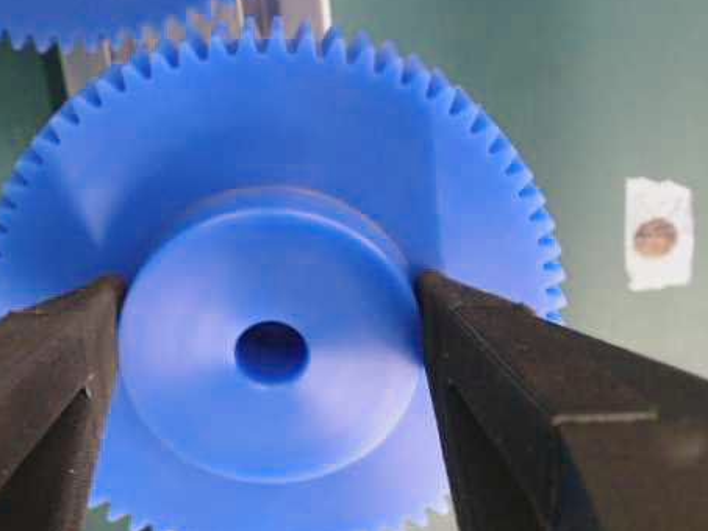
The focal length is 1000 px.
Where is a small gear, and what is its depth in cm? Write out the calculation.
Position in the image: (271, 185)
Edges: (139, 55), (423, 520)
Size in the image = sqrt((423 - 139)^2 + (520 - 55)^2) = 545 px
Physical size ≈ 9.1 cm
Depth = focal length * physical size / size in the image = 1000 * 9.1 / 545 = 16.7 cm
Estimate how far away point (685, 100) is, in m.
0.25
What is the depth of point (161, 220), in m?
0.16
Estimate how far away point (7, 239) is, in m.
0.16
